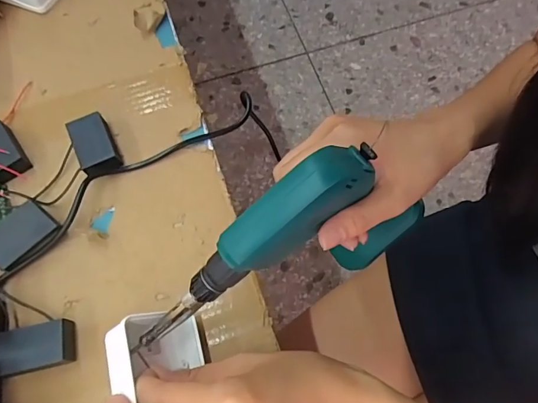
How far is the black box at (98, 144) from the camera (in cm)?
36.1
